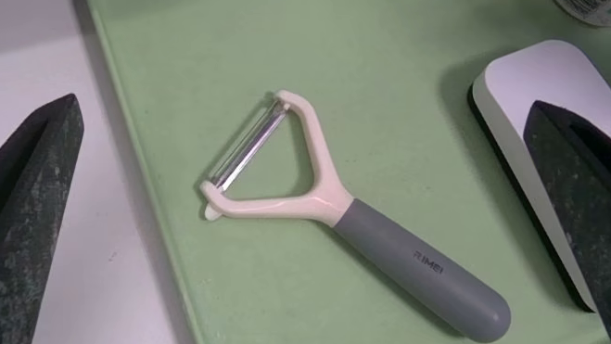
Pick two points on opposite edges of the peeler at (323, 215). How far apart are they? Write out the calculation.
Physical size ≈ 13.3 cm
Edges: (237, 143), (473, 340)
Apparent size = √((473 − 237)² + (340 − 143)²) = 307 px
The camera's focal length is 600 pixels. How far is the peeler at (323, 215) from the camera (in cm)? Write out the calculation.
Distance from the camera = focal length × physical size / apparent size = 600 × 13.3 / 307 = 26.0 cm
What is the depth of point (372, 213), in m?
0.26
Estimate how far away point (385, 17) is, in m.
0.32
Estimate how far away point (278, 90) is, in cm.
28.4
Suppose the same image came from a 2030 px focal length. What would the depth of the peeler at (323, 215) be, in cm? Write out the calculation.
Distance from the camera = focal length × physical size / apparent size = 2030 × 13.3 / 307 = 87.9 cm
